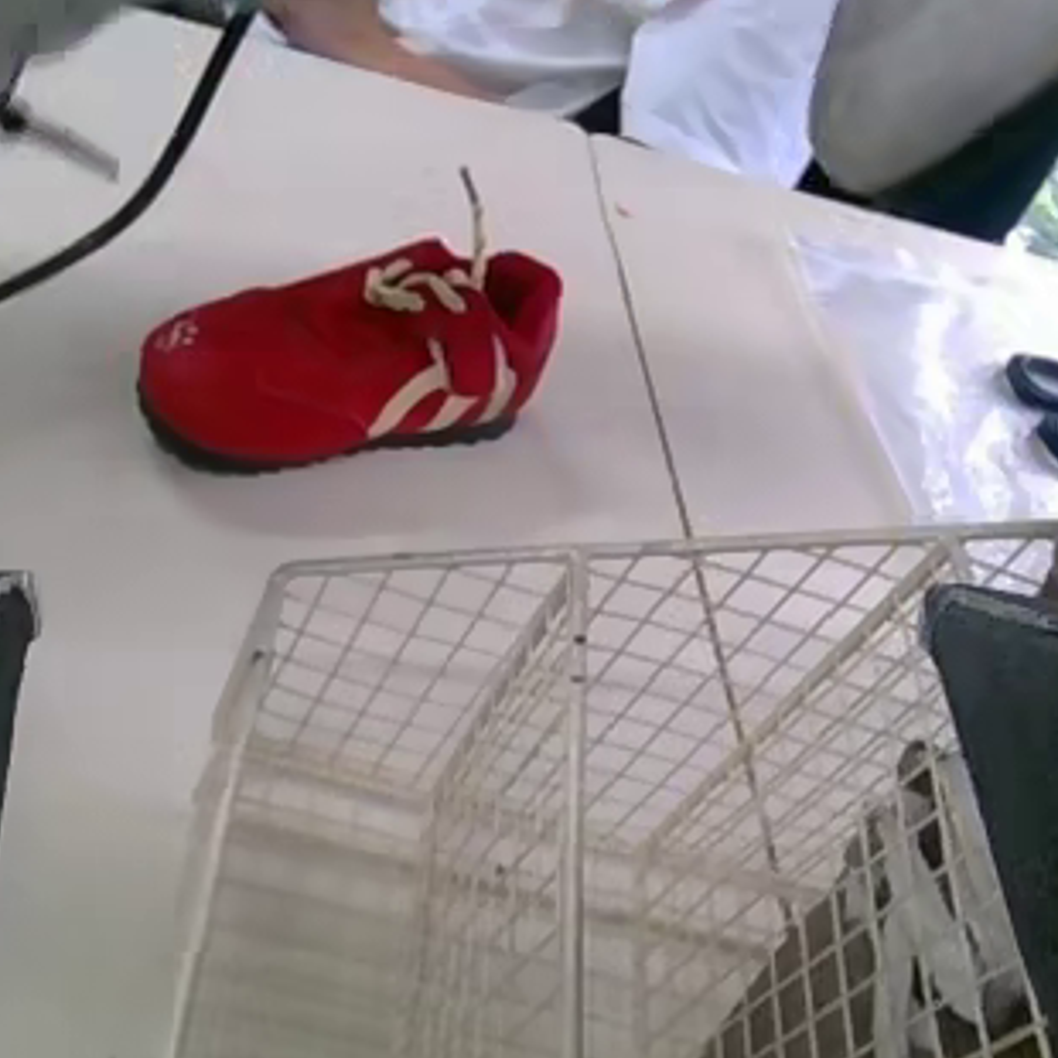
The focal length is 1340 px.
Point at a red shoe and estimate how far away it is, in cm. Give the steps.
Pixel: (404, 349)
Edges: (141, 385), (554, 328)
Apparent span = sqrt((554 - 141)^2 + (385 - 328)^2) = 417 px
Physical span: about 14.7 cm
Depth = focal length * physical span / apparent span = 1340 * 14.7 / 417 = 47.2 cm
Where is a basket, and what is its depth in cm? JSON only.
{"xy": [738, 912], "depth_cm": 38.7}
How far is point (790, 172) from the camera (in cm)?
87.7
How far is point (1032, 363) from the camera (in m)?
0.64
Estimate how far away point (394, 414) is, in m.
0.45
